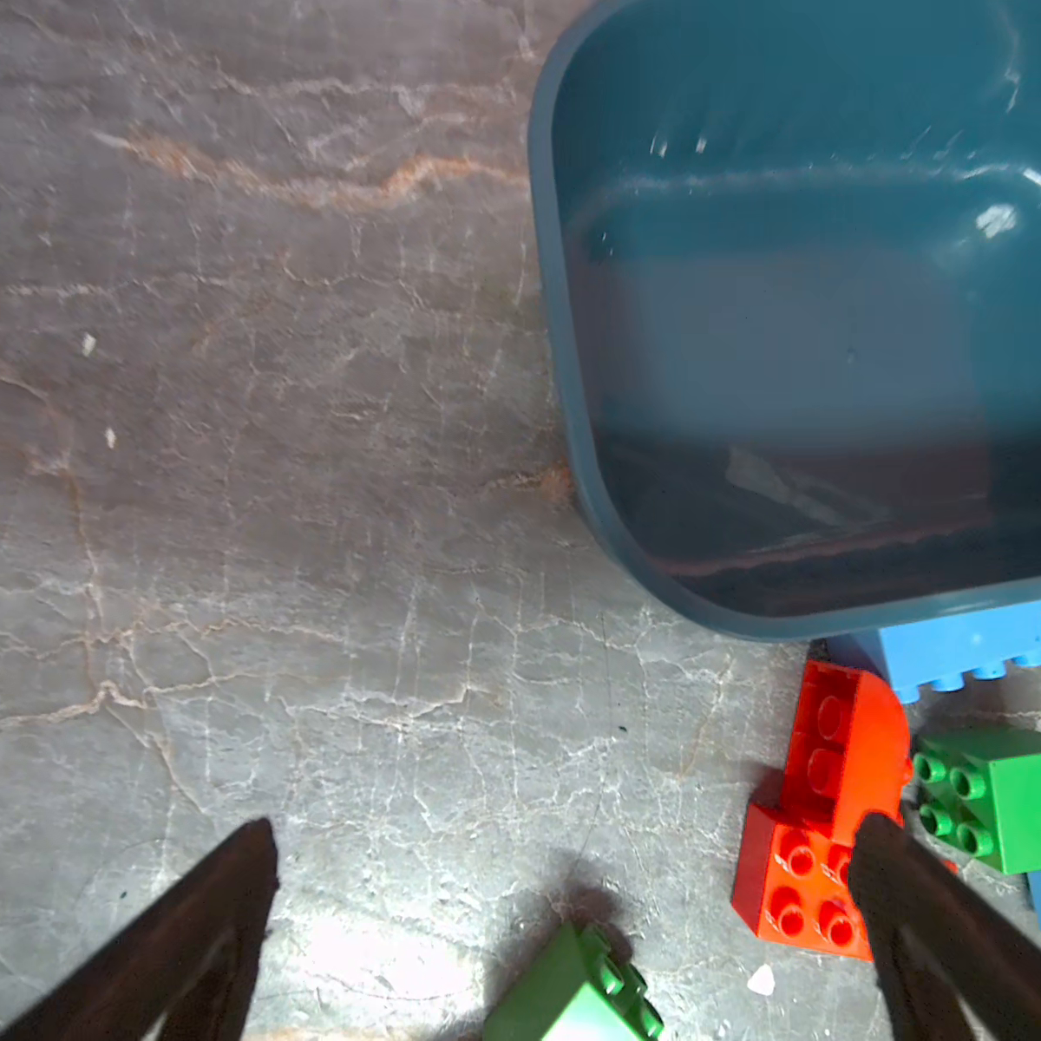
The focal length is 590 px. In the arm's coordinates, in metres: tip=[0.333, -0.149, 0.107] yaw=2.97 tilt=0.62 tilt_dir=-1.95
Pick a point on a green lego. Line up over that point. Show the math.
Green lego: pixel (575, 991)
Where the gripper would land: (513, 728)
Offset right in the image ≈ 0.015 m
Offset up in the image ≈ -0.059 m
Image right, in the arm's axes = (cos(yaw), sin(yaw)) = (cos(2.97), sin(2.97)) = (-0.985, 0.171)
Image up, in the arm's axes = (-sin(yaw), cos(yaw)) = (-0.171, -0.985)
Move = offset right × image right + offset up × image up = 0.015 × (-0.985, 0.171) + (-0.059) × (-0.171, -0.985) = (-0.005, 0.061) m
Target = tip + move = (0.333, -0.149) + (-0.005, 0.061) = (0.328, -0.088) m
Length of the move = √((-0.005)² + 0.061²) = 0.061 m
Already lined up (within 0.02 m)? 0.061 ≥ 0.02, so no
